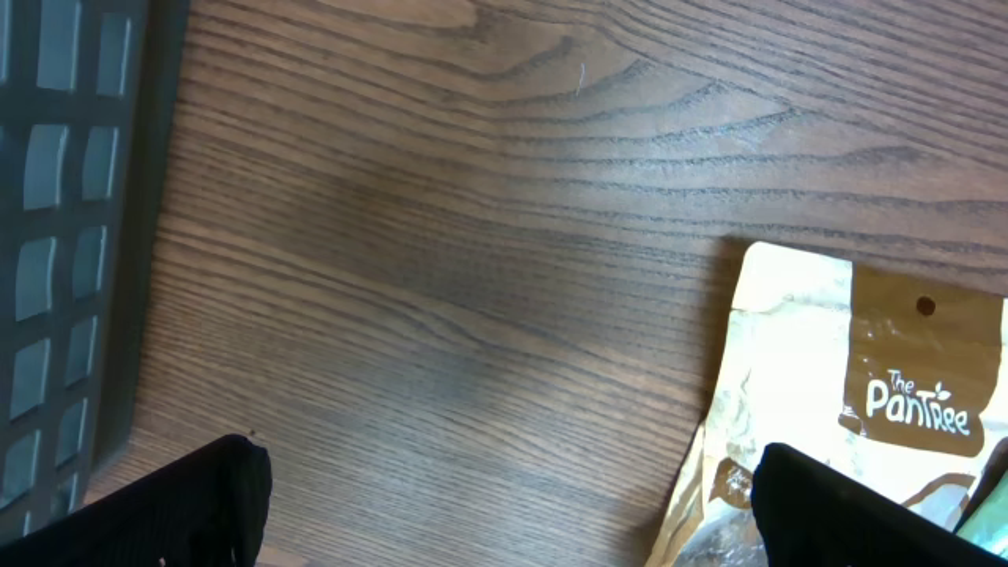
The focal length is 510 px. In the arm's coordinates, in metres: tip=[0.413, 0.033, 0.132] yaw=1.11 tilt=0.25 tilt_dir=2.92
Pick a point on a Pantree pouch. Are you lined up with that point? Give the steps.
Pantree pouch: pixel (862, 378)
Spot straight below the gripper: (522, 293)
Error right in the image ≈ 0.131 m
Error up in the image ≈ -0.021 m
Image right, in the arm's axes = (cos(yaw), sin(yaw)) = (cos(1.11), sin(1.11)) = (0.445, 0.896)
Image up, in the arm's axes = (-sin(yaw), cos(yaw)) = (-0.896, 0.445)
Move = error right × image right + error up × image up = 0.131 × (0.445, 0.896) + (-0.021) × (-0.896, 0.445) = (0.077, 0.108) m
Goal = tip + move = (0.413, 0.033) + (0.077, 0.108) = (0.490, 0.141) m
Length of the move = √(0.077² + 0.108²) = 0.133 m
Lined up (within 0.02 m)? 0.133 ≥ 0.02, so no
